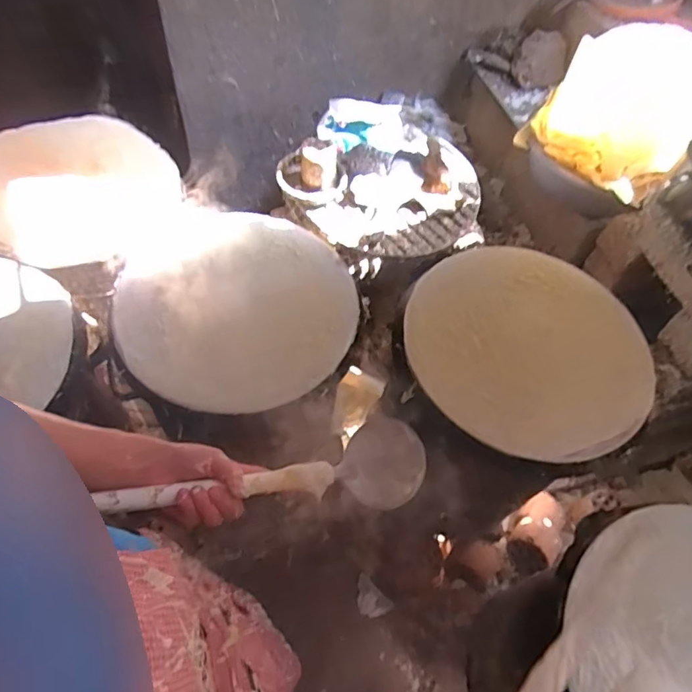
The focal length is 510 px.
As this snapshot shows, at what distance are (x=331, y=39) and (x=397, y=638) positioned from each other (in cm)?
160.6

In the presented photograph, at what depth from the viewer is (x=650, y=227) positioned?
0.994 meters

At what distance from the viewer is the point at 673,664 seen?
0.579 m

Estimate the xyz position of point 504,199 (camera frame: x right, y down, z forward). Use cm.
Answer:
(45.2, -41.8, 145.0)

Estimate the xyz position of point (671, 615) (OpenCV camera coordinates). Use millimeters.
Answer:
(383, 317, 605)

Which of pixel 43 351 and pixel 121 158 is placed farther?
pixel 121 158

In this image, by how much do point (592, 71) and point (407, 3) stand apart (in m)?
0.575

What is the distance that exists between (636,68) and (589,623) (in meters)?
1.101

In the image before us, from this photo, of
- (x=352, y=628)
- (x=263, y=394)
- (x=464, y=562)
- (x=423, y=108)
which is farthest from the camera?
(x=423, y=108)

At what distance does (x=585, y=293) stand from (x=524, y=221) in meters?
0.603

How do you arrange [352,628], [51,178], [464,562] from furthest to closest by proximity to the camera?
[352,628], [464,562], [51,178]

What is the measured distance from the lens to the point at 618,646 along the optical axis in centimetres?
58.8

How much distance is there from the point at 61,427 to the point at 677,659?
70.9 centimetres

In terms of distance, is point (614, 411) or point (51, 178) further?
point (51, 178)

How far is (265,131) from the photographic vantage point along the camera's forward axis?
5.426 ft

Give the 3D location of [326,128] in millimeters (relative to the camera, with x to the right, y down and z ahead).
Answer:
(-40, -440, 1026)

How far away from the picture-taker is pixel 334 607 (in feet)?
4.261

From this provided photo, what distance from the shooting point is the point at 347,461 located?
0.579 m

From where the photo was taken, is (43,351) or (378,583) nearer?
(43,351)

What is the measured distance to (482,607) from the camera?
41.04 inches

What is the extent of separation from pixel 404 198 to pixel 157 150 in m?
0.540

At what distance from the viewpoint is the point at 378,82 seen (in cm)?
158.0

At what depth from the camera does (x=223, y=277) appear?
31.59 inches
